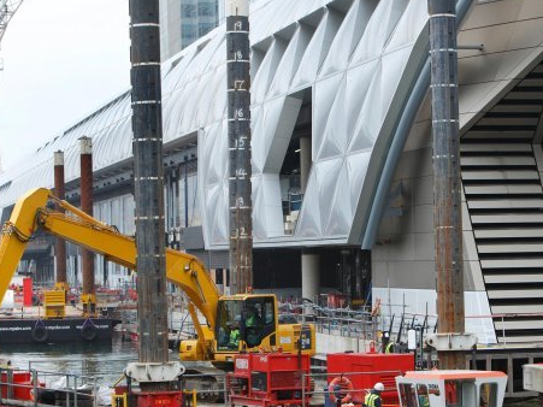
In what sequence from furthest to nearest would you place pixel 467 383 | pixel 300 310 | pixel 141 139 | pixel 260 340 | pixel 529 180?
pixel 300 310 > pixel 529 180 > pixel 260 340 > pixel 141 139 > pixel 467 383

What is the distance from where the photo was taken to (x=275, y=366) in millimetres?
37691

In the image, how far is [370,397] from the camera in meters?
35.4

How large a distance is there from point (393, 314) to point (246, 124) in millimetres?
9226

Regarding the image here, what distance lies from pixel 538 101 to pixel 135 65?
64.7ft

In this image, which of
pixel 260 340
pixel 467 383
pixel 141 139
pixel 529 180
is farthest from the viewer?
pixel 529 180

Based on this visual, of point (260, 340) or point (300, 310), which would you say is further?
point (300, 310)

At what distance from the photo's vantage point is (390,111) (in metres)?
55.6

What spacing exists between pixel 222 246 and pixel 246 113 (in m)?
22.8

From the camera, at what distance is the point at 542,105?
5381 centimetres

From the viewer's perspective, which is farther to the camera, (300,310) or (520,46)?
(300,310)

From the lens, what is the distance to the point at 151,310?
38483 millimetres

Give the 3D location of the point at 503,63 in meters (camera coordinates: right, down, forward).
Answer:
(8.24, -4.97, 52.34)

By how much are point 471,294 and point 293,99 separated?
65.9 feet

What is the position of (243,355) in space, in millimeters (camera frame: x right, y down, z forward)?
(-740, 4073, 39591)

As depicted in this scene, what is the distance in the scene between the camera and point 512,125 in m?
55.2

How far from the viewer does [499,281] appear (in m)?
51.8

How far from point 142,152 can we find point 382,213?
2127 centimetres

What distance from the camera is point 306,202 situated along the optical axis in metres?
65.4

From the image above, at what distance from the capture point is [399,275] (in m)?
59.1

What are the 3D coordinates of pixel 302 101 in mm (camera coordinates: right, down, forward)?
(1467, -4762, 69351)

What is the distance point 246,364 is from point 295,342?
26.1 feet
